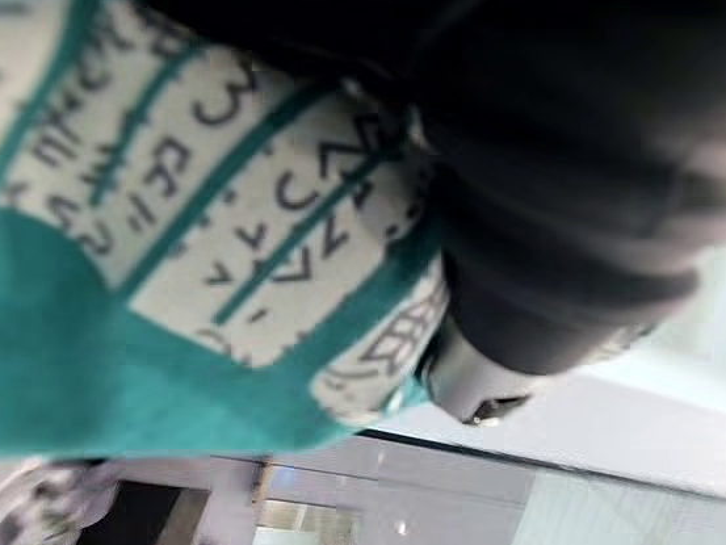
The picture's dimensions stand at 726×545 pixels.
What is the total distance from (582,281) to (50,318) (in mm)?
104

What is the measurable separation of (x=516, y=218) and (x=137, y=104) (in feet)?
0.211

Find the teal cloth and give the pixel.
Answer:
(78,340)

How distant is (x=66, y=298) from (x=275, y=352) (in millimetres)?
42

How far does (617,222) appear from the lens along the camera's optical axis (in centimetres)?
6.0

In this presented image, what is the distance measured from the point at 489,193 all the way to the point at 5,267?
3.41 inches

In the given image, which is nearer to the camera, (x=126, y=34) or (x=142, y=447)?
(x=126, y=34)

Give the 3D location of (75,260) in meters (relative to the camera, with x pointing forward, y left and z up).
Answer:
(0.075, 0.051, 0.002)

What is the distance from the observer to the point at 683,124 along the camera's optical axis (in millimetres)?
51

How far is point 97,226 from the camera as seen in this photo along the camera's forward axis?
0.234ft

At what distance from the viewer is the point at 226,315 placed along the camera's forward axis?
0.079 meters

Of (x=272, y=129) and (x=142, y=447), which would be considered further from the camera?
(x=142, y=447)

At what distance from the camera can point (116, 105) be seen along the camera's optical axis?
0.213 feet

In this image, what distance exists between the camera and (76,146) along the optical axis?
0.215 feet

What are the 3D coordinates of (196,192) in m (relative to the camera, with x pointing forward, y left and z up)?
(0.069, 0.028, 0.013)

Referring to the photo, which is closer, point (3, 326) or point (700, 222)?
point (700, 222)

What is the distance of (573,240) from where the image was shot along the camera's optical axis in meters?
0.065

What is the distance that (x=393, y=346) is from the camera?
0.084 meters
